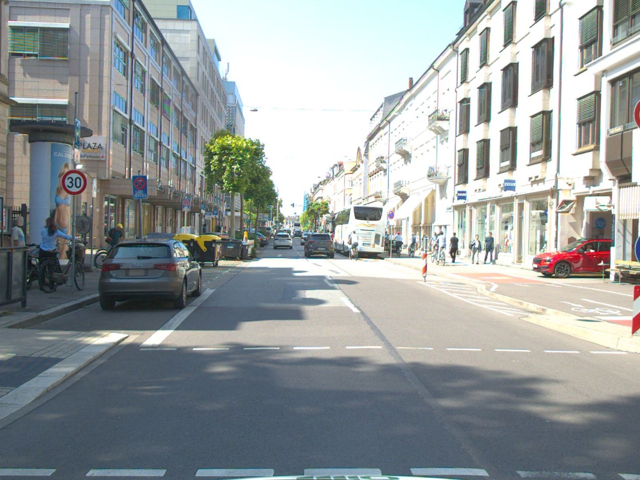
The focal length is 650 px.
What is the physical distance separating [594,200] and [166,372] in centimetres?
2210

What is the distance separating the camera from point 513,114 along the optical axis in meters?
34.9

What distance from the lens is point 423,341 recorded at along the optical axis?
9.63 metres

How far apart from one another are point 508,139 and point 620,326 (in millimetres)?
25407

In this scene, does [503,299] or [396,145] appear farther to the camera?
[396,145]

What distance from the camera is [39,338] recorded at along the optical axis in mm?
9188

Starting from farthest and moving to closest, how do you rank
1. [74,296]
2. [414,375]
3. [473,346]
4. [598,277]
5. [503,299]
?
[598,277]
[503,299]
[74,296]
[473,346]
[414,375]

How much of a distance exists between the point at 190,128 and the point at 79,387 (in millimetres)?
68594

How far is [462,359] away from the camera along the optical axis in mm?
8262

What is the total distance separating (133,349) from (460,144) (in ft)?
126

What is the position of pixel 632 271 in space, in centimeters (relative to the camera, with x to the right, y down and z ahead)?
(1101, 105, 2288)

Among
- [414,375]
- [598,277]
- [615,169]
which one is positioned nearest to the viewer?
[414,375]

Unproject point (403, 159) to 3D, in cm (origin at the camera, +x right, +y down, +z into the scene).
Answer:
(855, -781, 6618)

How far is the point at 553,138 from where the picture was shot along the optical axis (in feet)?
97.9

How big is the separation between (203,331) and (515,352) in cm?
484

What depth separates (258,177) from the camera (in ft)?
161

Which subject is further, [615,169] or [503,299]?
[615,169]

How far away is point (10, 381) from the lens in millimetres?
6625

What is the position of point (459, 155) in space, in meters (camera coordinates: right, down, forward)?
(9.65, -5.62, 44.91)

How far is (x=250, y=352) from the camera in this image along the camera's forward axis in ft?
28.3

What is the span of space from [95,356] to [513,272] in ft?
81.3

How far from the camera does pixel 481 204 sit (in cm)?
4013

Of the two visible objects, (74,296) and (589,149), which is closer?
(74,296)
